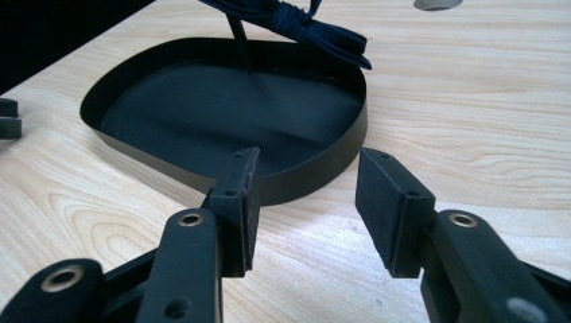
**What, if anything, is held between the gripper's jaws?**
Nothing

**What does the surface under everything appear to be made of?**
Light wood or wood-look laminate

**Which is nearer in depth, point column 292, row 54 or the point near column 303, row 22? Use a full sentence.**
Of the point near column 303, row 22 and point column 292, row 54, the one nearer the lens is the point near column 303, row 22.

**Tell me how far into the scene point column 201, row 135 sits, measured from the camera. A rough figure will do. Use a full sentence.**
Along the camera's viewing axis, point column 201, row 135 is 257 mm out.

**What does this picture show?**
A dark, shallow, round-ended tray with a dark blue bow above it sits on a light wood-grain surface, with open black gripper jaws in front.

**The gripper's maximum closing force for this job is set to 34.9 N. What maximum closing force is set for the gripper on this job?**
The maximum closing force is set to 34.9 N.

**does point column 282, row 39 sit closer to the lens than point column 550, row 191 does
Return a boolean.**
False

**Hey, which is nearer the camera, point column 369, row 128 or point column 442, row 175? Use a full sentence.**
Of point column 369, row 128 and point column 442, row 175, the one in front from the camera's view is point column 442, row 175.

